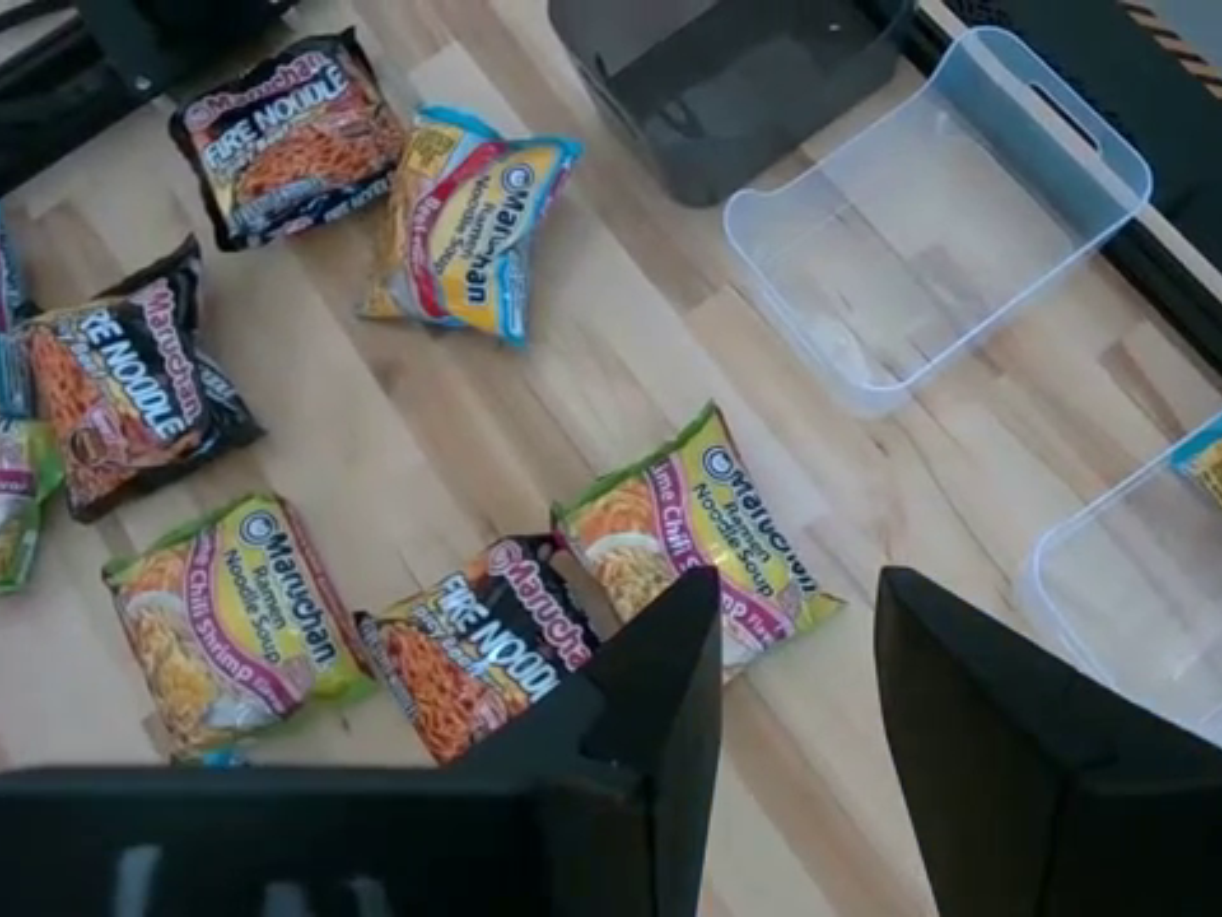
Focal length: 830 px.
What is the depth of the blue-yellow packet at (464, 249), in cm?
52.6
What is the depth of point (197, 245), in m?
0.514
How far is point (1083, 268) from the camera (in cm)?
49.9
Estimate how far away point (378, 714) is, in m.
0.466
